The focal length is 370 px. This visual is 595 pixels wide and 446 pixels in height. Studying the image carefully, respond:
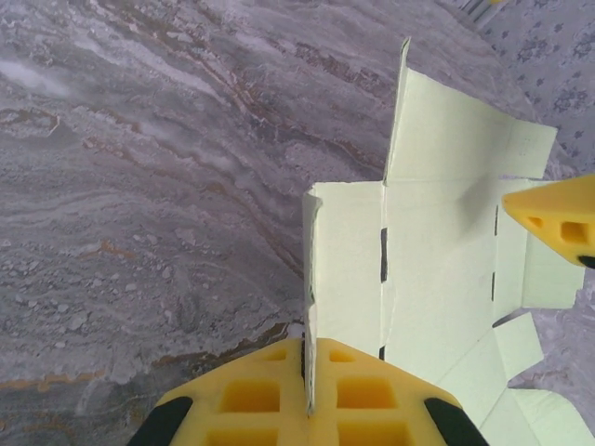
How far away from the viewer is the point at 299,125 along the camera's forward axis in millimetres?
256

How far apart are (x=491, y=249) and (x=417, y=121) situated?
4.91 inches

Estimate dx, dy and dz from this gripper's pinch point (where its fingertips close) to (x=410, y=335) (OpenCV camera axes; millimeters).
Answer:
(45, 13, 62)

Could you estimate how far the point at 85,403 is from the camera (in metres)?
0.125

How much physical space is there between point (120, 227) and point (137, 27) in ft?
0.448

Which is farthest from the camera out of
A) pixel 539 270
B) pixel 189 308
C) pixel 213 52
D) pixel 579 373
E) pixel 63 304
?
pixel 579 373

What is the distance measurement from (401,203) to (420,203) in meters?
0.017

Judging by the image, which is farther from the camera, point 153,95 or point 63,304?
point 153,95

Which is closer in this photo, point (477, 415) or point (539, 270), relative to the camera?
point (477, 415)

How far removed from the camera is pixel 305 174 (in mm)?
237

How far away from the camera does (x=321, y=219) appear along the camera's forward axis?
103 mm

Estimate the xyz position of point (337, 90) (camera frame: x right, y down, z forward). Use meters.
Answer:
(0.029, -0.111, 0.304)

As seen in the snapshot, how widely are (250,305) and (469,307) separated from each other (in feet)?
0.403

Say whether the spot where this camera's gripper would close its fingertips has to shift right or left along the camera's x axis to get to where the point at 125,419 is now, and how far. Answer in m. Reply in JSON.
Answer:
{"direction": "left", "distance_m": 0.064}

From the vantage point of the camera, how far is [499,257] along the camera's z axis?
0.237 meters

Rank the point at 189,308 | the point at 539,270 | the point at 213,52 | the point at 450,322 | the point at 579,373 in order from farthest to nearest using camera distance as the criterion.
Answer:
the point at 579,373 > the point at 539,270 > the point at 213,52 > the point at 450,322 > the point at 189,308

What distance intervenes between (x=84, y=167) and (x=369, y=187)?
129mm

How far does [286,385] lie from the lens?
0.067 metres

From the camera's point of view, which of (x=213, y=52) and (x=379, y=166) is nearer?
(x=213, y=52)

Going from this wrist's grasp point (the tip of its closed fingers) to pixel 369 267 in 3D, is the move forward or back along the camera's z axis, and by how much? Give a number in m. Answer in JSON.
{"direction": "forward", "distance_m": 0.033}

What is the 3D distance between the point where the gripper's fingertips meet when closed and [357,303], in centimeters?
3.4

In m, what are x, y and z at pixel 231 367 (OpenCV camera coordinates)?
(-0.014, 0.029, 0.074)

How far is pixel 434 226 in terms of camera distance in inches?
6.47

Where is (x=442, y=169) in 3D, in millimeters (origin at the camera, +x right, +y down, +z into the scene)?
(62, -24, 162)

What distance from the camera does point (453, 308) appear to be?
0.189 m

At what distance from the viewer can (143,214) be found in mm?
168

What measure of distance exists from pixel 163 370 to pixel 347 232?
93mm
